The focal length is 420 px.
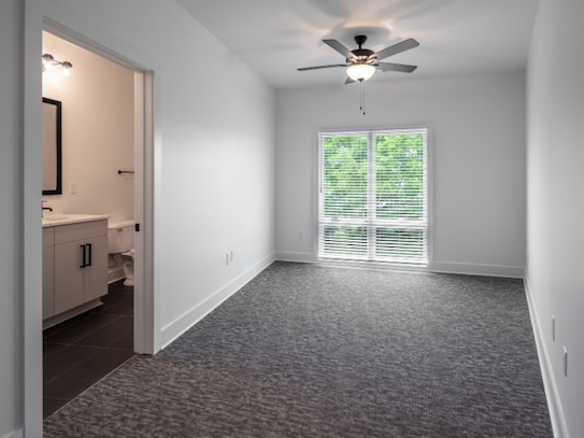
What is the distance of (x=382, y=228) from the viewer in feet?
18.7

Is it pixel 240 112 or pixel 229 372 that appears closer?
pixel 229 372

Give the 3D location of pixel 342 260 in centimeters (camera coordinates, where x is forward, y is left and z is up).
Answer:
(590, -72, -59)

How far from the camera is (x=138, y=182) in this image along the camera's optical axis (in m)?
2.95

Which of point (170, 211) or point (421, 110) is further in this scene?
point (421, 110)

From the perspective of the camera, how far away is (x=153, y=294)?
9.83 ft

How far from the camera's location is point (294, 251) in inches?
240

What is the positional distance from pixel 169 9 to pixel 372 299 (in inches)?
125

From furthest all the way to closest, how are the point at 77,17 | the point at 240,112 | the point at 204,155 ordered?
the point at 240,112
the point at 204,155
the point at 77,17

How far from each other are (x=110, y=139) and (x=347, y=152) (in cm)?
305

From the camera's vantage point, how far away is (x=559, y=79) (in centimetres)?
220

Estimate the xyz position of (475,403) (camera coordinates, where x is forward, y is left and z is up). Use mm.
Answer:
(2259, -1011, -1010)

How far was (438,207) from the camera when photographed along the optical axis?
5405 millimetres

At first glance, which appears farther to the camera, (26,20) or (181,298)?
(181,298)

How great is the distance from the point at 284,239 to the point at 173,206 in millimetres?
3022

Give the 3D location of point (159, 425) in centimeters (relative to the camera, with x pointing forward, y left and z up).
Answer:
(210, 66, -103)

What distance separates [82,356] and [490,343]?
2955 millimetres

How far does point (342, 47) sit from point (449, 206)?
276 centimetres

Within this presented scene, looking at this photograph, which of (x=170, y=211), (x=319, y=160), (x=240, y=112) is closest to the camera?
(x=170, y=211)

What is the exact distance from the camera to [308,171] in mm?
5925

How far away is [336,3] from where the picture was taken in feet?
10.5

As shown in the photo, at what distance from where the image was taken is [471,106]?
204 inches

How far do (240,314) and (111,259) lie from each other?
7.43 ft
